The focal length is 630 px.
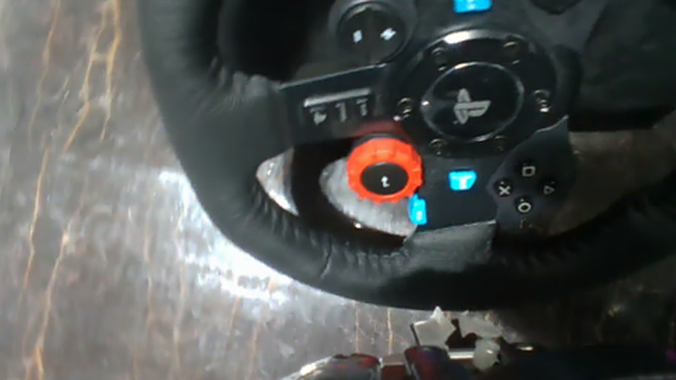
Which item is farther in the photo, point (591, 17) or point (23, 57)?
point (23, 57)

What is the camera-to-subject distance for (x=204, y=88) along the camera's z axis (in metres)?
0.266

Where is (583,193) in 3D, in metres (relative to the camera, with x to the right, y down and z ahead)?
(0.165, 0.002, 0.426)

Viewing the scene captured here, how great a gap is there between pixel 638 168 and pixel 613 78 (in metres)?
0.109

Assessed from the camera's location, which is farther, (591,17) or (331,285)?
(331,285)

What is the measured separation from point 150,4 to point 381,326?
26.5cm

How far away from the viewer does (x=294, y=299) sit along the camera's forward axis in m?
0.432

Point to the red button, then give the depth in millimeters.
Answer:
(384,173), 291 millimeters

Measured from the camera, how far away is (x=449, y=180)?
0.998 feet

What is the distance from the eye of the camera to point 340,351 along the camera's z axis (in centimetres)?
42.9

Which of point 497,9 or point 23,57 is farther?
point 23,57

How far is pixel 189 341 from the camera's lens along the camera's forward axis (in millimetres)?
435

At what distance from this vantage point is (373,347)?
0.428 meters

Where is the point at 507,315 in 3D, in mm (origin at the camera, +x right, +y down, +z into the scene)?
(115, 85, 428)

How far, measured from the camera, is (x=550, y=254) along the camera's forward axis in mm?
341

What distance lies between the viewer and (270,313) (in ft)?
1.418

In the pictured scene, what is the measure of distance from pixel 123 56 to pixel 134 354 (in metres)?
0.206

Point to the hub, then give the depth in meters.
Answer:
(472,94), 0.260 meters
